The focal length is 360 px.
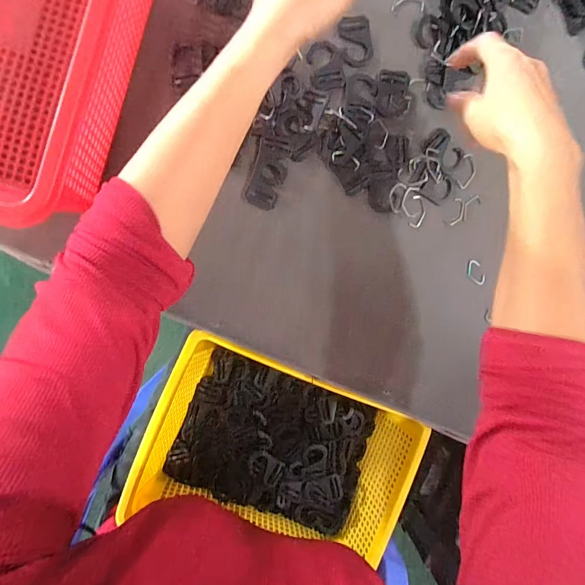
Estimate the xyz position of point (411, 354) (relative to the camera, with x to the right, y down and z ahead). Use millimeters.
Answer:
(133, 69, 400)

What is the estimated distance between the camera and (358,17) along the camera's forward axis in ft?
1.293

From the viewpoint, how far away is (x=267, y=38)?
25.6 cm

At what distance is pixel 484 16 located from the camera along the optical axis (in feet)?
1.255

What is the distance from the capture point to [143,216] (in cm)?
24.5

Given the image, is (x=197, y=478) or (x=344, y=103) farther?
(x=197, y=478)

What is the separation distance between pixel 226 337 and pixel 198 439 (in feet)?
0.551

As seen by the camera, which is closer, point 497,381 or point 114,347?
point 114,347

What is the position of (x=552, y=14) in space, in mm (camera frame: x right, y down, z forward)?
(302, -324, 420)

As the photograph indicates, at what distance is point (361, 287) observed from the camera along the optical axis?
39.2cm

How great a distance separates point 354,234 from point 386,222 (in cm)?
3.9

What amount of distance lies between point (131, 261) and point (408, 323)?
290mm

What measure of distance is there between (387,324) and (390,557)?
360 mm

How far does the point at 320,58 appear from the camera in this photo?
0.391 m

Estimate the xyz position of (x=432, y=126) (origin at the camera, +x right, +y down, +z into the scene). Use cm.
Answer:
(15.6, -18.5, 40.1)

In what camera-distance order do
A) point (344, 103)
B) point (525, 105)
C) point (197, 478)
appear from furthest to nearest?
point (197, 478) > point (344, 103) > point (525, 105)

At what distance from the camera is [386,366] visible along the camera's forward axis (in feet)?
1.300

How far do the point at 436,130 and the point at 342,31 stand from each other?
147mm

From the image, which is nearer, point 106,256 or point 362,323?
point 106,256

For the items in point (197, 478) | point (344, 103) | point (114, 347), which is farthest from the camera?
point (197, 478)

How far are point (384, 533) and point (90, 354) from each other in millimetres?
402

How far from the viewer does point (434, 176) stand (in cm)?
40.0

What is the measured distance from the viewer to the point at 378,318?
1.299ft
